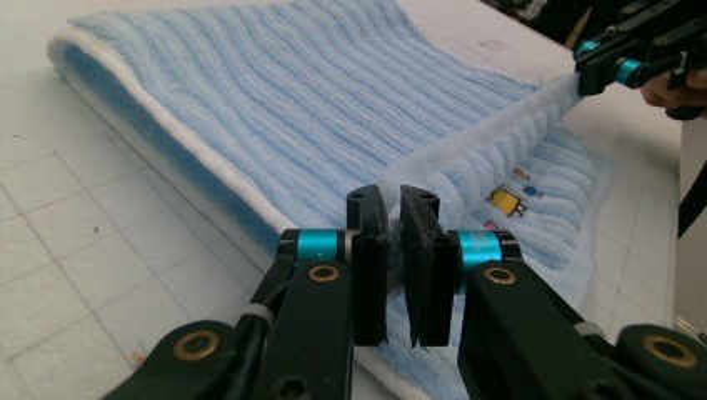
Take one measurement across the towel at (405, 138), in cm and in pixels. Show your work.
Real size: about 34.2 cm
Opposite edges: (59, 73), (608, 176)
Size in pixels = sqrt((608 - 59)^2 + (176 - 73)^2) = 559 px
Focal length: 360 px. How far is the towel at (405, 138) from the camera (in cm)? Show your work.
Depth = focal length * real size / size in pixels = 360 * 34.2 / 559 = 22.0 cm
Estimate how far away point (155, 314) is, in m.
0.12
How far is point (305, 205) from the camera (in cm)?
15.3
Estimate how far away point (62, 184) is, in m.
0.14
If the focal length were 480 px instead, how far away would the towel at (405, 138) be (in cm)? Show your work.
Depth = focal length * real size / size in pixels = 480 * 34.2 / 559 = 29.4 cm
